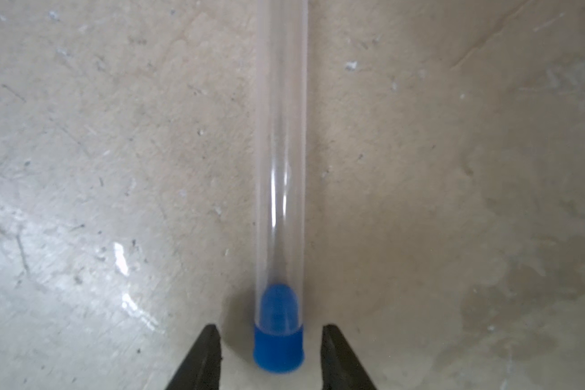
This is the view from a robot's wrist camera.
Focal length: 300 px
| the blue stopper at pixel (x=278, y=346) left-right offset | right by 0.2 cm |
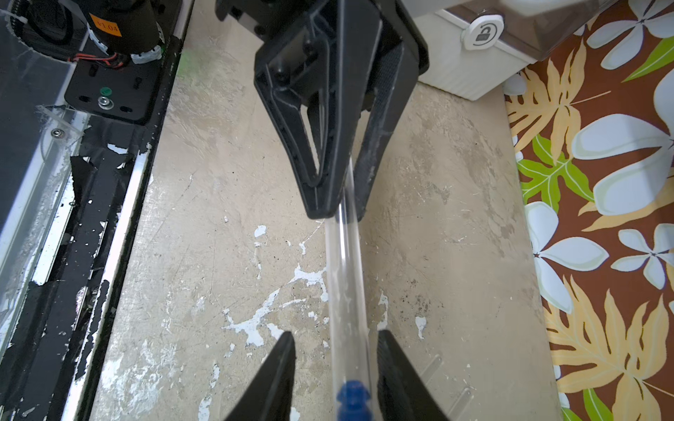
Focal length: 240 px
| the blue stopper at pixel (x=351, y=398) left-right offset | right by 0.5 cm |
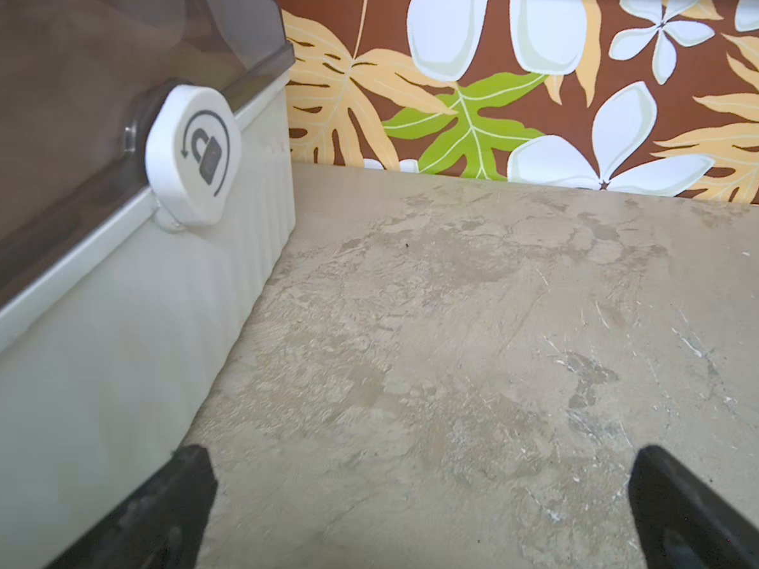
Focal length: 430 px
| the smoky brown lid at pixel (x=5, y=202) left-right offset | left by 11.4 cm |
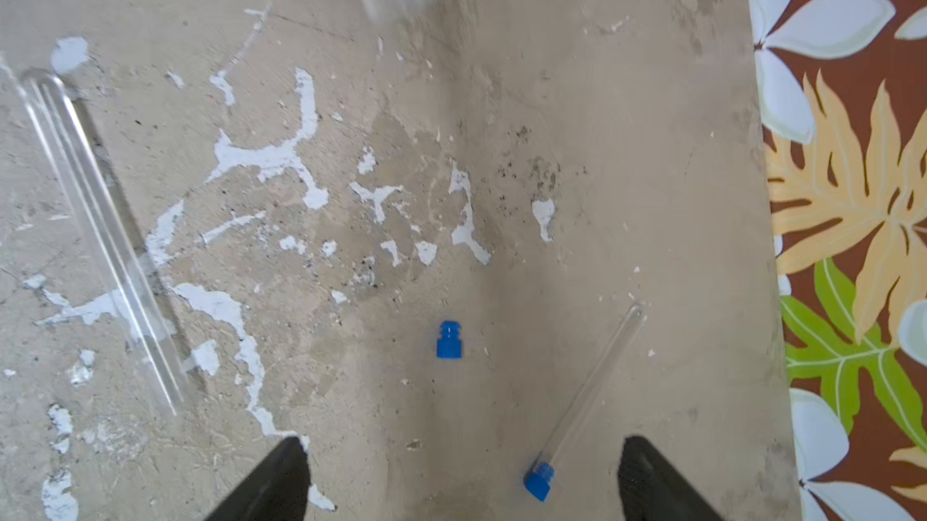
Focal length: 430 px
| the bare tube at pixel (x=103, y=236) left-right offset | left by 16.3 cm |
